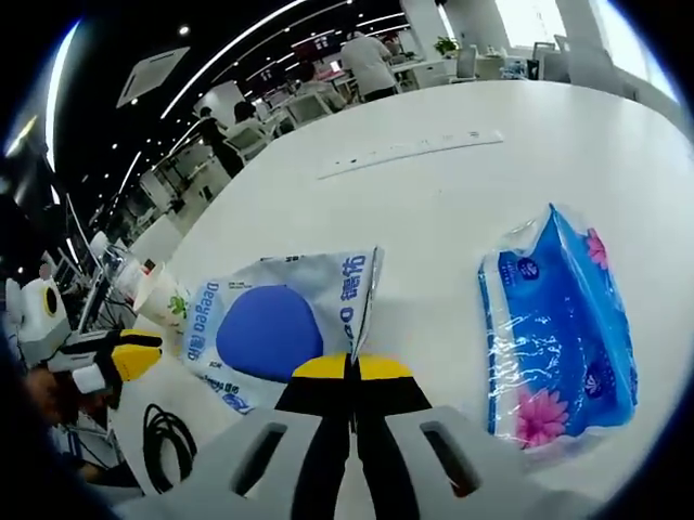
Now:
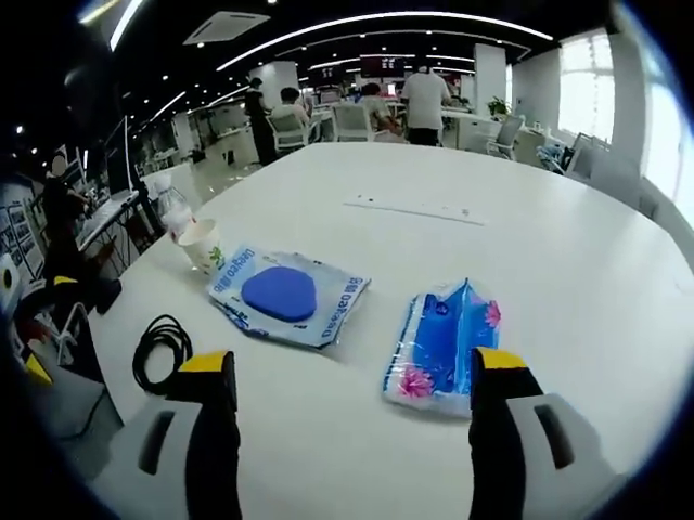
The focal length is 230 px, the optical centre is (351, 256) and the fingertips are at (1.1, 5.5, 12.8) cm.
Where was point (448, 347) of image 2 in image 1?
[565, 329]
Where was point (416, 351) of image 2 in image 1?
[523, 358]
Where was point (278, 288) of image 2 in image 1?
[259, 326]
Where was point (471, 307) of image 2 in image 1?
[576, 248]
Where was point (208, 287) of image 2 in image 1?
[183, 356]
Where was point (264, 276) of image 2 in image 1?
[235, 314]
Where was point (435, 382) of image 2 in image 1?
[570, 402]
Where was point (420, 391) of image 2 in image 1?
[550, 427]
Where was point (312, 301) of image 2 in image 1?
[313, 329]
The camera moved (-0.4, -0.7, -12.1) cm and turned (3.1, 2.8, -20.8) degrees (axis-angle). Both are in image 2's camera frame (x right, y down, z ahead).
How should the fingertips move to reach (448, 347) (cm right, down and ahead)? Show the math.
In image 1: (565, 329)
Lens distortion: too large to triangulate
Estimated depth ≈ 20.2 cm
Right of the camera ≈ 9.6 cm
Down from the camera ≈ 9.1 cm
Offset = (right, down, depth) − fingertips = (9.6, 9.1, 20.2) − (1.1, 5.5, 12.8) = (8.5, 3.6, 7.4) cm
Between the fingers? no
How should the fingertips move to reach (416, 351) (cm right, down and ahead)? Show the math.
In image 1: (523, 358)
Lens distortion: too large to triangulate
Estimated depth ≈ 20.8 cm
Right of the camera ≈ 6.5 cm
Down from the camera ≈ 9.5 cm
Offset = (right, down, depth) − fingertips = (6.5, 9.5, 20.8) − (1.1, 5.5, 12.8) = (5.4, 4.0, 8.0) cm
Between the fingers? no
